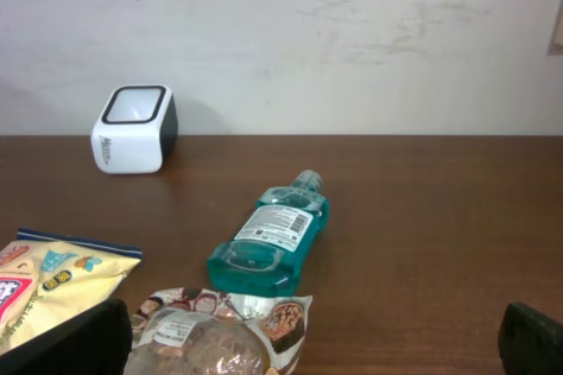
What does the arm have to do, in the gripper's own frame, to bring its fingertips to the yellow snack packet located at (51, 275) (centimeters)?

left 20.5 cm, down 12.1 cm and forward 16.6 cm

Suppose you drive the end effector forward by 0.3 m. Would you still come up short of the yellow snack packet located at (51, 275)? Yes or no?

no

